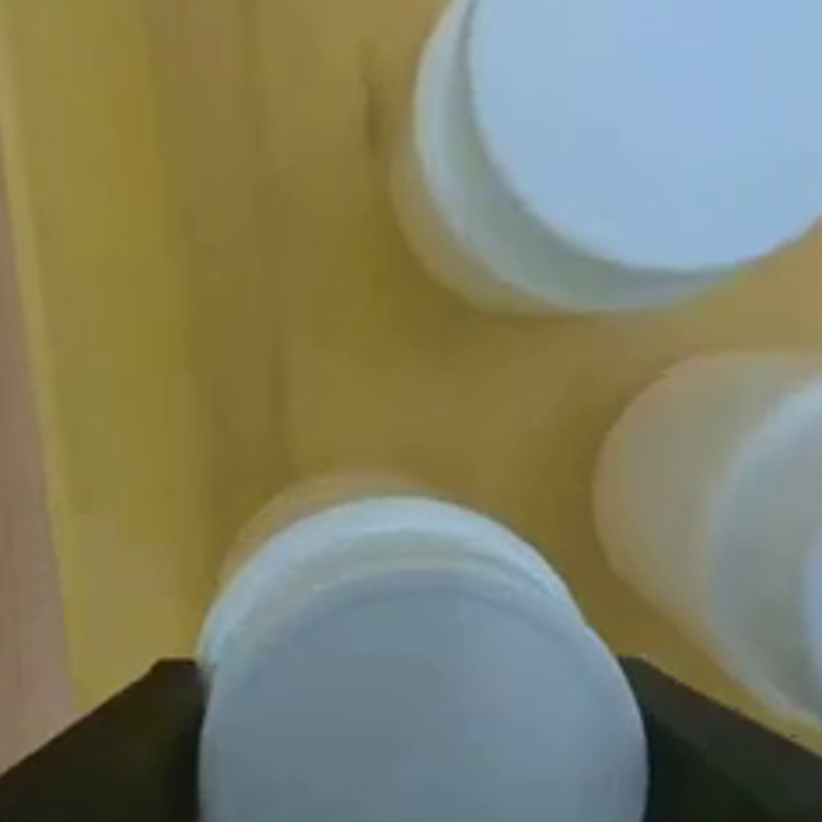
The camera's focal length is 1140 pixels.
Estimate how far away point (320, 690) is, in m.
0.09
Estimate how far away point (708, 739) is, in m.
0.09
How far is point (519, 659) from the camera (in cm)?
8.9
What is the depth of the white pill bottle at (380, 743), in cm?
9.0
